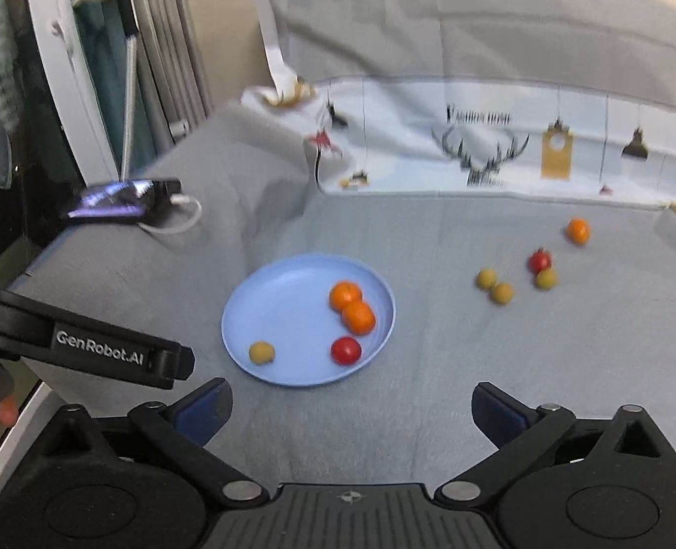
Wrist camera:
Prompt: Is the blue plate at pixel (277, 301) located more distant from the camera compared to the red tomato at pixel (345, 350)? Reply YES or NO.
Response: YES.

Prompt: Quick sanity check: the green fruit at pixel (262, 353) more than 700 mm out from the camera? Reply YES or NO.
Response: NO.

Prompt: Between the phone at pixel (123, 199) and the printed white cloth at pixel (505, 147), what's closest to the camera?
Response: The phone.

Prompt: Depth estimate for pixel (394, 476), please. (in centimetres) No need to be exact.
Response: 28 cm.

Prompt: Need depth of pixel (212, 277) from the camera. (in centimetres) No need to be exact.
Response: 42 cm.

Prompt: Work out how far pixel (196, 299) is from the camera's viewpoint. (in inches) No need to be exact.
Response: 16 in.

